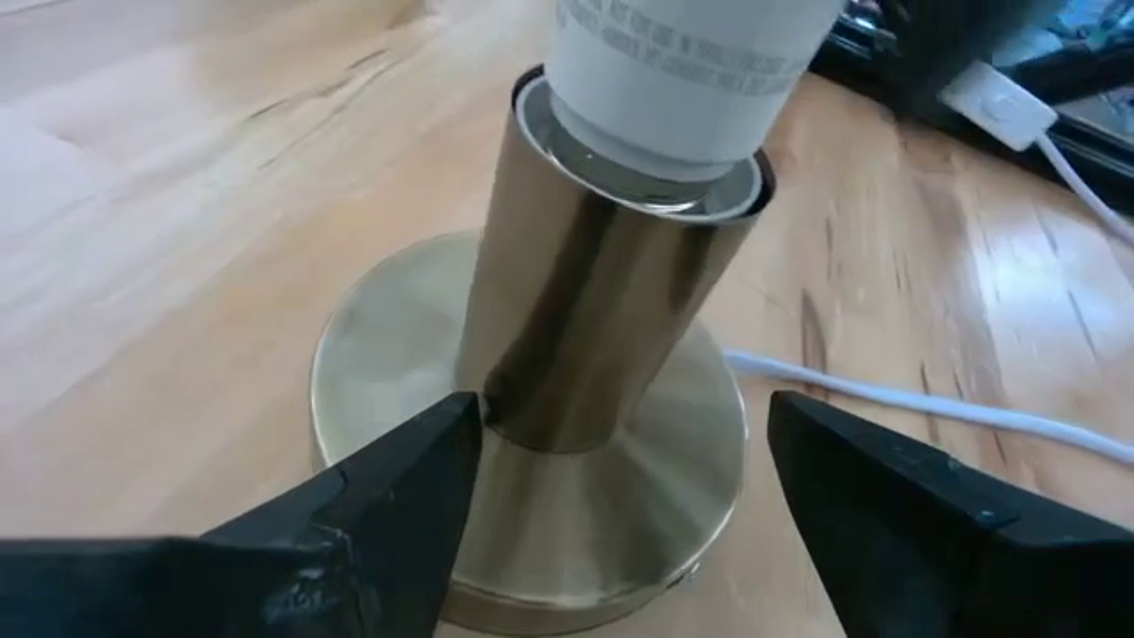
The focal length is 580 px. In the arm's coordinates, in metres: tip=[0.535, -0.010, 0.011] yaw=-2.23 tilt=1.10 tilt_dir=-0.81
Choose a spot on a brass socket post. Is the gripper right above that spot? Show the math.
Brass socket post: at (601, 302)
Spot straight below the gripper: (591, 472)
Error right in the image ≈ -0.013 m
Error up in the image ≈ 0.006 m
Image right, in the arm's axes = (cos(yaw), sin(yaw)) = (cos(-2.23), sin(-2.23)) = (-0.612, -0.790)
Image up, in the arm's axes = (-sin(yaw), cos(yaw)) = (0.790, -0.612)
Move = error right × image right + error up × image up = -0.013 × (-0.612, -0.790) + 0.006 × (0.790, -0.612) = (0.013, 0.007) m
New position = tip + move = (0.535, -0.010) + (0.013, 0.007) = (0.548, -0.003) m
Length of the move = √(0.013² + 0.007²) = 0.015 m
Lined up (within 0.02 m)? 0.015 < 0.02, so yes
